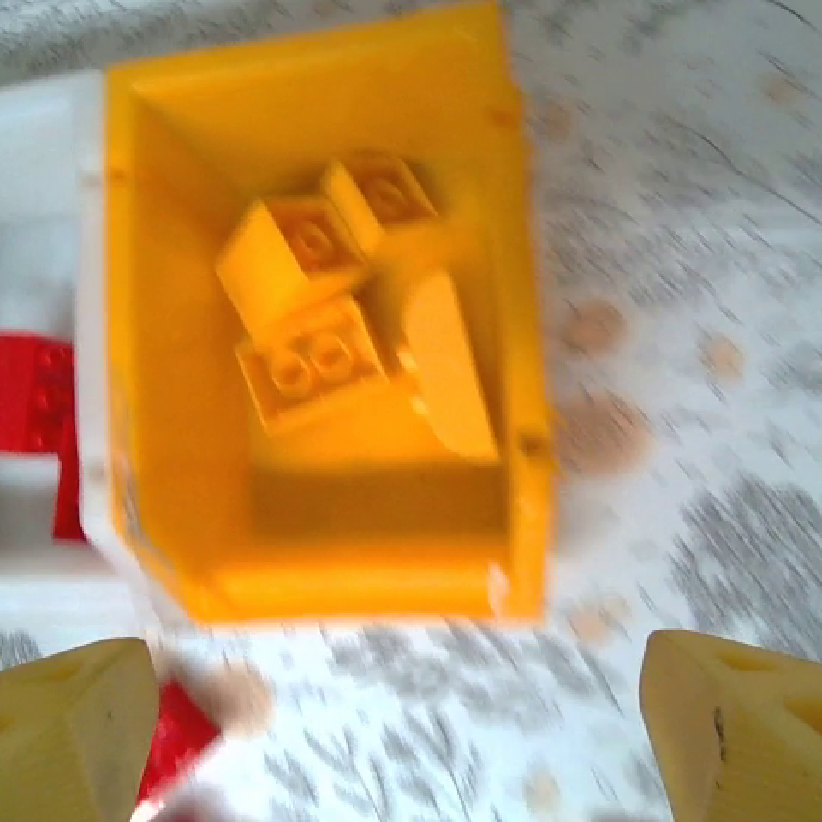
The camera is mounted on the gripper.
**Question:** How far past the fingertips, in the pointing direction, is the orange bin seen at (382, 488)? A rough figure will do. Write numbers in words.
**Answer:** Six inches.

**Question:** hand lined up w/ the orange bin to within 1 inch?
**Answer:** No.

